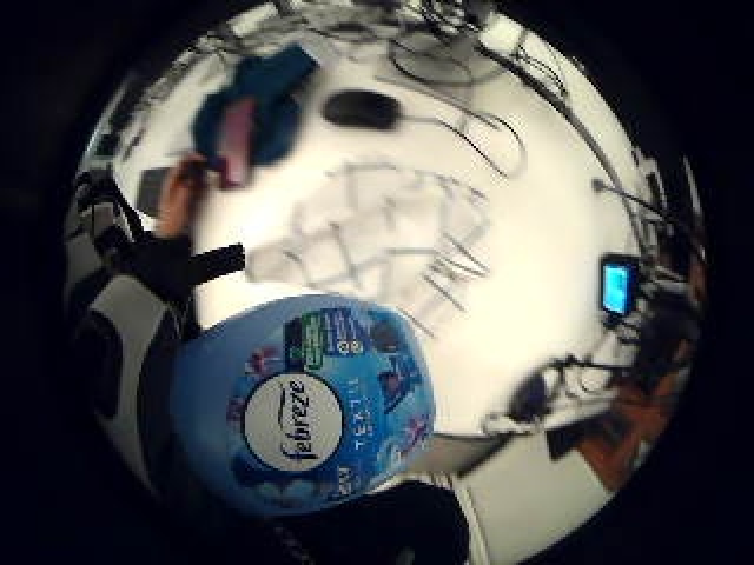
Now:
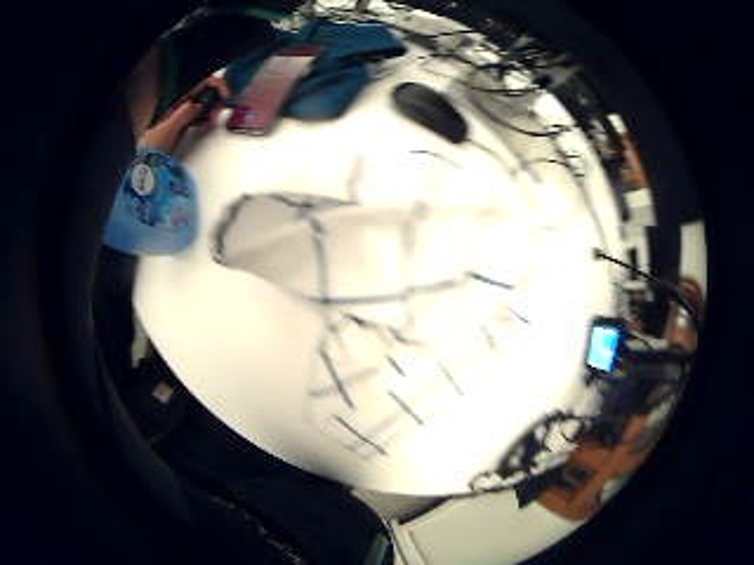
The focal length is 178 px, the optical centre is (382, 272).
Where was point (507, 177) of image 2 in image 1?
[455, 139]
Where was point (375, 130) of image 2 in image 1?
[320, 152]
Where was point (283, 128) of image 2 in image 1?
[258, 176]
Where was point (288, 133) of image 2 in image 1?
[264, 178]
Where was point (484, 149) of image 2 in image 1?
[426, 121]
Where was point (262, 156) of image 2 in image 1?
[251, 205]
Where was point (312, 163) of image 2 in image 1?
[283, 200]
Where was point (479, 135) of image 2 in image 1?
[420, 107]
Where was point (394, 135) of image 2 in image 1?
[335, 150]
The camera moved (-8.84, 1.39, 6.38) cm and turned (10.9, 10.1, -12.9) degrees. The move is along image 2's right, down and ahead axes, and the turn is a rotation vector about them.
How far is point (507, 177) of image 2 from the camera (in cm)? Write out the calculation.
In image 1: (455, 139)
Lens distortion: too large to triangulate
Depth by eye ≈ 22.6 cm
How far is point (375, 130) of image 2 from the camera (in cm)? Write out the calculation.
In image 1: (320, 152)
Lens distortion: too large to triangulate
Depth by eye ≈ 17.8 cm
